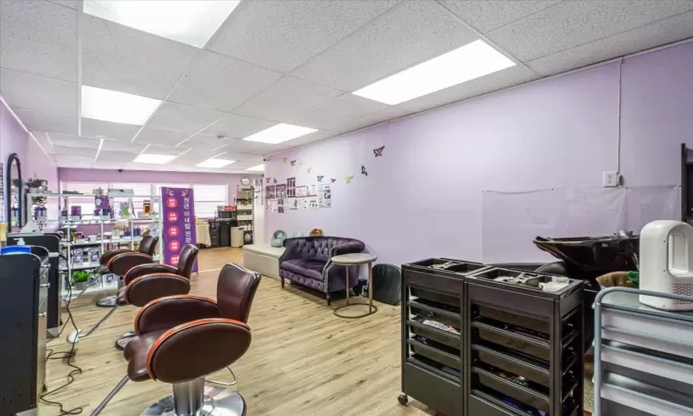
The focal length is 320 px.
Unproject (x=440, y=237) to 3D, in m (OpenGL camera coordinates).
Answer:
(1.12, -0.35, -3.80)

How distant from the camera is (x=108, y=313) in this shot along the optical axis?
3793mm

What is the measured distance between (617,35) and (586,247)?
4.90 feet

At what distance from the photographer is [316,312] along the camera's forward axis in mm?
4020

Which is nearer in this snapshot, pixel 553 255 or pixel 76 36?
pixel 76 36

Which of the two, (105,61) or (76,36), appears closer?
(76,36)

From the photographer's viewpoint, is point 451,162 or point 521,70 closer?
point 521,70

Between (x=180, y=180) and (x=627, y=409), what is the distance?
38.0 ft

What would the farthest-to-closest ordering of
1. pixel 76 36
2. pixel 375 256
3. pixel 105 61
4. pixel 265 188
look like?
pixel 265 188 → pixel 375 256 → pixel 105 61 → pixel 76 36

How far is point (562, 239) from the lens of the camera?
2576 mm

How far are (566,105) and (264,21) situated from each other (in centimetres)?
262

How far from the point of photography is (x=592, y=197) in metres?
2.71

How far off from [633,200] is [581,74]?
1140mm

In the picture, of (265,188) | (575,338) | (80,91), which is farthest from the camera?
(265,188)

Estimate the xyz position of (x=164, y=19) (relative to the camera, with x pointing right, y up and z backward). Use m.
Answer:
(-1.11, 1.15, -1.94)

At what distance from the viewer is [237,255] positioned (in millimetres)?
8781

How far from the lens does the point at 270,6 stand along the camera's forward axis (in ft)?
5.97

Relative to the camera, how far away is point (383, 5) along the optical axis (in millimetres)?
1844

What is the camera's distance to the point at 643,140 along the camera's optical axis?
97.2 inches

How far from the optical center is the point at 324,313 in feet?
13.0

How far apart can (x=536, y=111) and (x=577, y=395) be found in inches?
93.6

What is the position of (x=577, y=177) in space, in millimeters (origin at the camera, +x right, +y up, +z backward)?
(2037, 272, -2793)

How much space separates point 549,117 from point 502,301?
2.09 m
